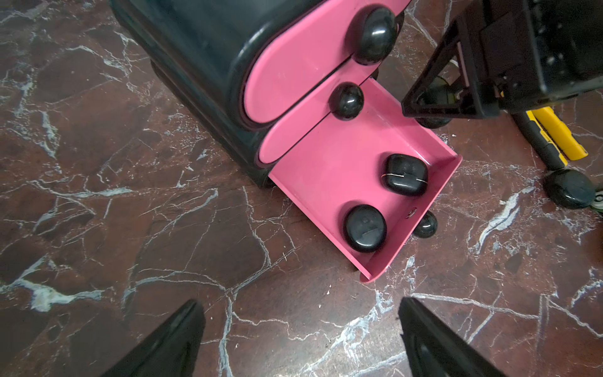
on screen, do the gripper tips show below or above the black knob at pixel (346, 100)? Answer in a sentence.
The gripper tips appear below the black knob at pixel (346, 100) in the photo.

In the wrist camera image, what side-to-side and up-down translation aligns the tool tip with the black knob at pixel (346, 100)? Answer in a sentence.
The alignment correction needed for the black knob at pixel (346, 100) in the gripper's own frame is 3.8cm to the right and 6.9cm up.

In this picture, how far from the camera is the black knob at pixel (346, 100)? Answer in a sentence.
The range from the camera to the black knob at pixel (346, 100) is 17.8cm.

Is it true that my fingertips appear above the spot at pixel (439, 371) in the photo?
Yes.

